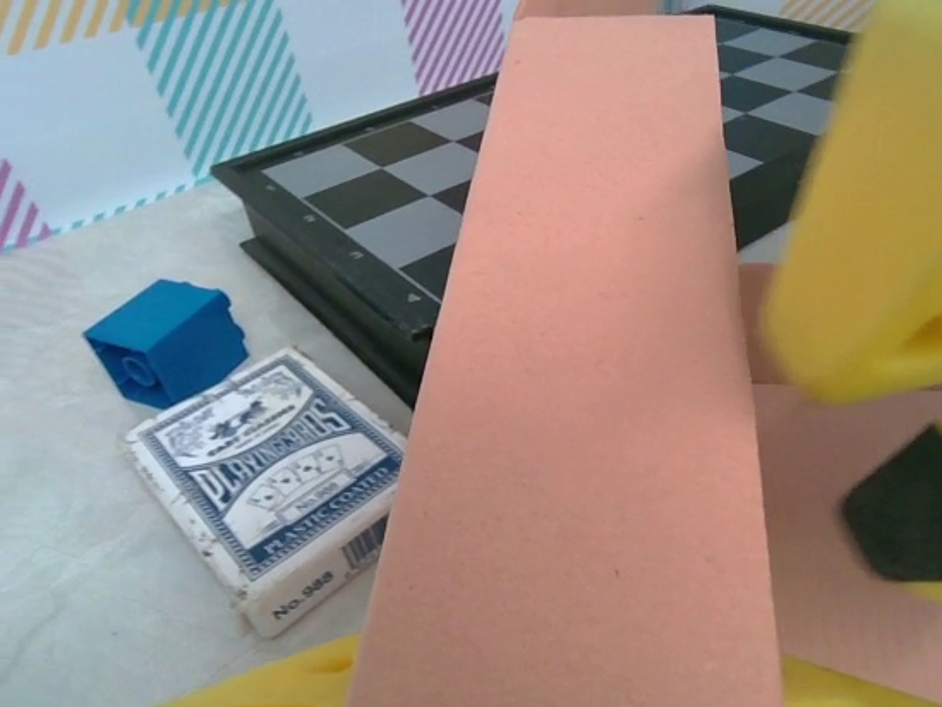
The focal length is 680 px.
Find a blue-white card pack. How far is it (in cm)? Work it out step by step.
Position in the image: (271, 467)
Opposite edges: (193, 541), (371, 412)
Span in the image = √((371 - 193)² + (541 - 412)²) = 220 px
True span ≈ 6.3 cm
Depth = focal length · true span / span in the image = 680 · 6.3 / 220 = 19.5 cm
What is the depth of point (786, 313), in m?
0.073
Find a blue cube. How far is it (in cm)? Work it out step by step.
Position in the image: (169, 344)
Opposite edges: (112, 380), (229, 305)
Span in the image = √((229 - 112)² + (380 - 305)²) = 139 px
True span ≈ 5.2 cm
Depth = focal length · true span / span in the image = 680 · 5.2 / 139 = 25.4 cm
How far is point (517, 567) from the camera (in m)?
0.064
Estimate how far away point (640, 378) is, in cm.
7.6
